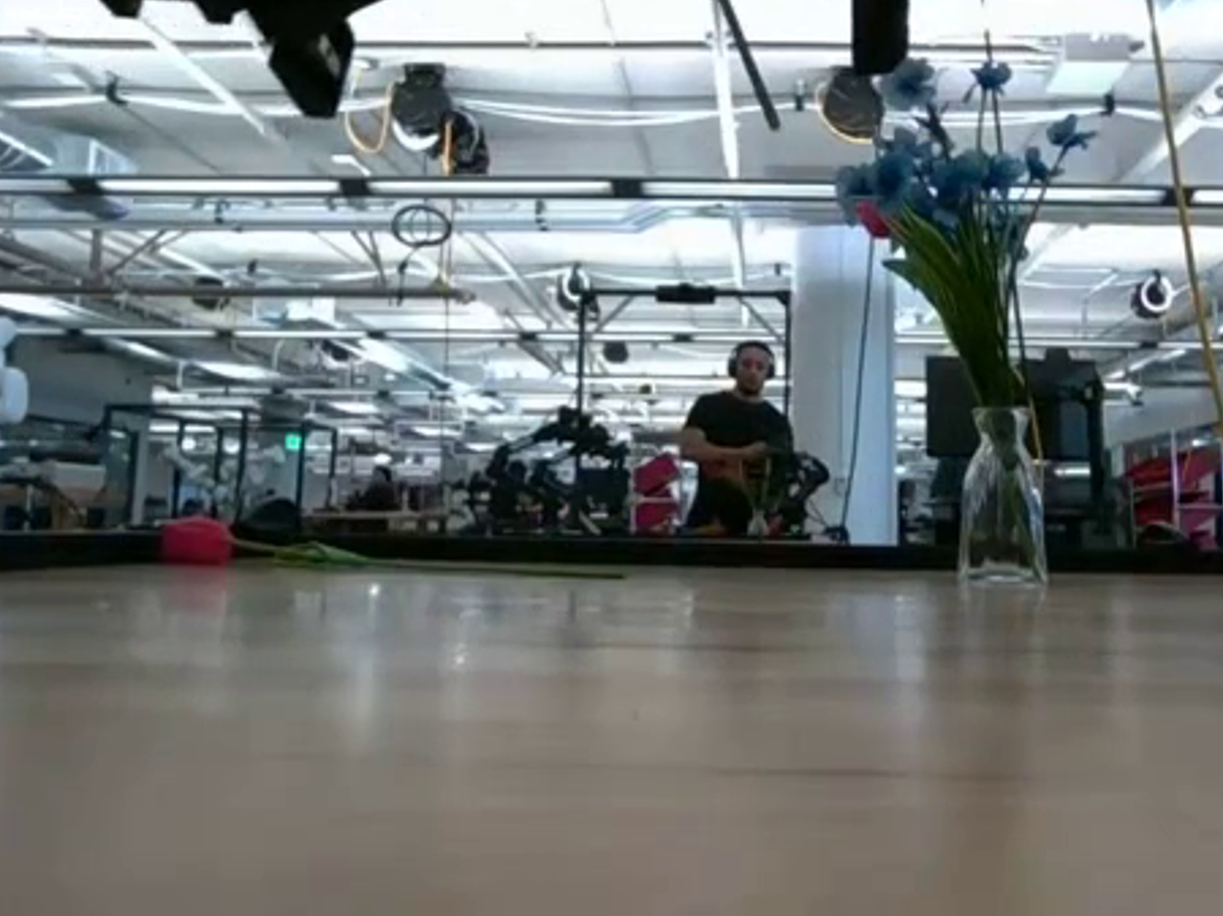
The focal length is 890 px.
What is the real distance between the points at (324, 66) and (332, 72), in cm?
0.4
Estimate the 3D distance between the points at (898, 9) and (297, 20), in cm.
26.6
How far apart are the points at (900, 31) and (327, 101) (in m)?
0.281
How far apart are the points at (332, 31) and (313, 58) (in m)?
0.028
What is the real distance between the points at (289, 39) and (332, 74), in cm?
2.7
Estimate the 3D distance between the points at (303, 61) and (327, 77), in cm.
1.3
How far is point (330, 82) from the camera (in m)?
0.458
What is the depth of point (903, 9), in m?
0.399
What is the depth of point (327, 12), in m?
0.390
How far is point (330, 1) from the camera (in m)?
0.385
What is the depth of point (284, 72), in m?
0.420
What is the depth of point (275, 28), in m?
0.405
